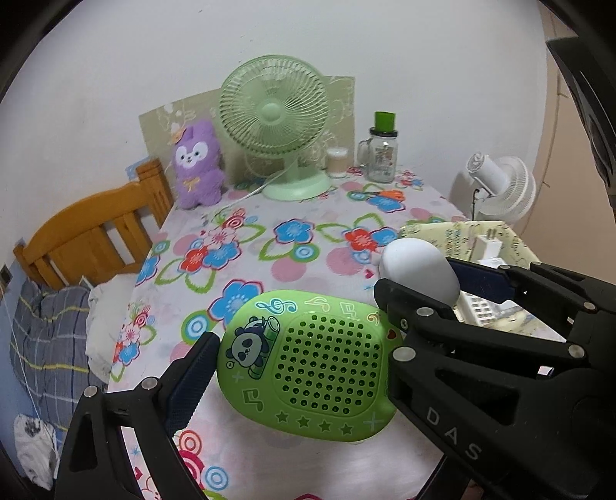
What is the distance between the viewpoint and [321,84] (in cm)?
32.3

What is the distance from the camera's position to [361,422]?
8.4 cm

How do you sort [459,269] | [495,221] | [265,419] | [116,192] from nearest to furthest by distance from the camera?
[265,419] < [459,269] < [495,221] < [116,192]

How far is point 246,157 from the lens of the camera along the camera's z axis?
58.0 cm

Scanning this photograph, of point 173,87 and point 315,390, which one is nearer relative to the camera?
point 315,390

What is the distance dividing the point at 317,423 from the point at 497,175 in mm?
870

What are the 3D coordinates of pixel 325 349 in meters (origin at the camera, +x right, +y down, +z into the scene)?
(0.007, 0.038, 0.107)

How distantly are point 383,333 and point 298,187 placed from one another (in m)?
0.47

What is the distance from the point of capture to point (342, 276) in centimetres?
34.1

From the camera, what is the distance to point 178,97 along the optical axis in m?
0.41

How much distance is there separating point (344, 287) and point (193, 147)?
479 millimetres

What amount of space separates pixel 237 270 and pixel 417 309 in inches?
12.39

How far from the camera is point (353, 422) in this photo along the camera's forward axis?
0.09m

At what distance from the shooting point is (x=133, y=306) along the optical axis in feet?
1.04

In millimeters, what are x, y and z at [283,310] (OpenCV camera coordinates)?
(-14, 21, 118)

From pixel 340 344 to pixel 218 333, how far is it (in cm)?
22.6

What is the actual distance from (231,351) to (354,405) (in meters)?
0.06

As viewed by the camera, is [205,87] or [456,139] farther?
[456,139]

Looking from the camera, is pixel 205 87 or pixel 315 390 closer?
pixel 315 390

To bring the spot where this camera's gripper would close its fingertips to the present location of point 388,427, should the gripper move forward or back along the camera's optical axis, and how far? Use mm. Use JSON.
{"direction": "forward", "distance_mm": 58}

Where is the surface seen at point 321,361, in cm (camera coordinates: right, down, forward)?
(0.5, 4.2, 10.2)

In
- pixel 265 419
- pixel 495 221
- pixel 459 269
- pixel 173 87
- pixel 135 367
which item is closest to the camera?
pixel 265 419

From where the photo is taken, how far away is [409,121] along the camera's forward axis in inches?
23.16

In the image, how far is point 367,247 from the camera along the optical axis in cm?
38.6

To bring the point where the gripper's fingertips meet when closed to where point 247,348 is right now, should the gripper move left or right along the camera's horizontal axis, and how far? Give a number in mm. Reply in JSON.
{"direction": "left", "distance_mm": 30}

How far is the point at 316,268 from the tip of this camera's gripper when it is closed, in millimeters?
229

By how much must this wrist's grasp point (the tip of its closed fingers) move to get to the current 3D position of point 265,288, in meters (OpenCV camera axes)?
(-0.065, -0.007, 0.204)
